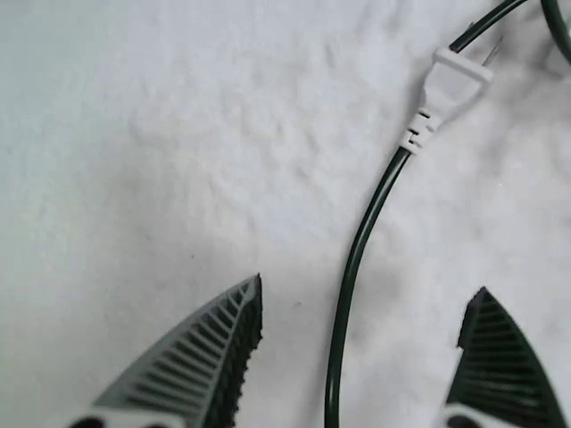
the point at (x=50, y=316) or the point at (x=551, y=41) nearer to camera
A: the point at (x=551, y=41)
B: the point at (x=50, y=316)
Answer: A: the point at (x=551, y=41)
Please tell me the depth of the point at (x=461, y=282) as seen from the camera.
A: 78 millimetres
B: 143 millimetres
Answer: B: 143 millimetres
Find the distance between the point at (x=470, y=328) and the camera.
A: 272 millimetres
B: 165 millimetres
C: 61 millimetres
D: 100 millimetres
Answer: D: 100 millimetres
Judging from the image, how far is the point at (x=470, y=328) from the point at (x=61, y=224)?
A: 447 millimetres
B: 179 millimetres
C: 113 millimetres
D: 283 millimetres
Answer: B: 179 millimetres
